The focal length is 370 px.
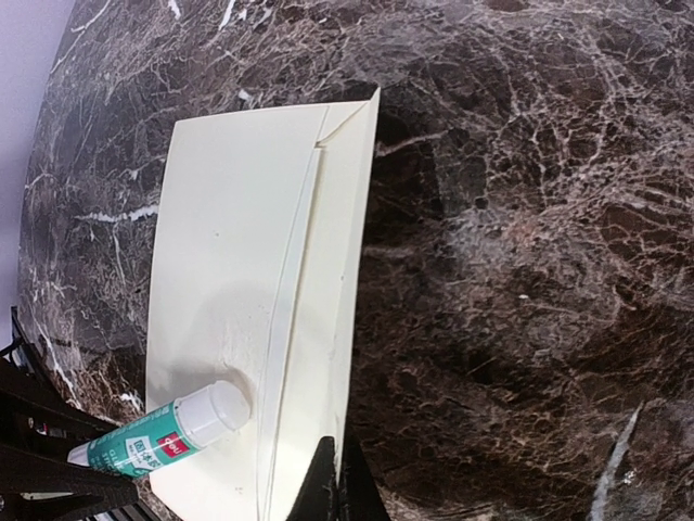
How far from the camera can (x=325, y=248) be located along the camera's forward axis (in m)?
0.121

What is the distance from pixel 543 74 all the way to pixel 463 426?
4.10 inches

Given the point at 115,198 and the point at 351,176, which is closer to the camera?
the point at 351,176

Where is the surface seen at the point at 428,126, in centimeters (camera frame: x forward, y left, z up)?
(10.4, -2.8, 4.0)

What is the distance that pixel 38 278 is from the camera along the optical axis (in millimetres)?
316

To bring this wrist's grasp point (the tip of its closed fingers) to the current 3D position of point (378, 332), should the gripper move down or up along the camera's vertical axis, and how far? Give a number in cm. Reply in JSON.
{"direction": "up", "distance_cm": 3.0}

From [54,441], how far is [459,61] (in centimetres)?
22.1

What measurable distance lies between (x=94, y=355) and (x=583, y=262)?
11.29 inches

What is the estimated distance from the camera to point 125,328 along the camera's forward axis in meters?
0.196

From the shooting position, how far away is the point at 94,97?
0.243 meters

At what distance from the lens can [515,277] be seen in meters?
0.091

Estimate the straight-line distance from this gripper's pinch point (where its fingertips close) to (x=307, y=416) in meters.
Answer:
0.033

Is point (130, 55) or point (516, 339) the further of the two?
point (130, 55)

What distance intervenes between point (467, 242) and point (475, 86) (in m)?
0.047

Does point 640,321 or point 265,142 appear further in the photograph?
point 265,142

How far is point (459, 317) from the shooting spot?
99mm

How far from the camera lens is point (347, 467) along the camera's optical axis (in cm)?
7.4

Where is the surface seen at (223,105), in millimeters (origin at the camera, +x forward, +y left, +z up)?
(151, 50, 69)

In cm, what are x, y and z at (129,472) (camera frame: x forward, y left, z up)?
(11.9, 8.5, -8.7)

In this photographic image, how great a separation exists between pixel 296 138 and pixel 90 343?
0.725 feet

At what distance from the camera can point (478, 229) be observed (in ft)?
0.318

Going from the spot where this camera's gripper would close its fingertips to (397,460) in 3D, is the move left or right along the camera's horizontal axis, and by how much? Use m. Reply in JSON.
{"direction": "right", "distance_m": 0.019}

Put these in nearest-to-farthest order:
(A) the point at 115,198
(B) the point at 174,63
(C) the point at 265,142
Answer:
(C) the point at 265,142, (B) the point at 174,63, (A) the point at 115,198

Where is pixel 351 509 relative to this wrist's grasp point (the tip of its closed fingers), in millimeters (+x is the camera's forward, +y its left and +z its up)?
(-33, -3, 4)

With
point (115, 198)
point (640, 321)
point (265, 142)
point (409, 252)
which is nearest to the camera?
point (640, 321)

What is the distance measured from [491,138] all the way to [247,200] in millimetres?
90

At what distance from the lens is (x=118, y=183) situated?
0.203 metres
